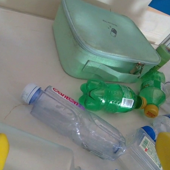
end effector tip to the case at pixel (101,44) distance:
247 millimetres
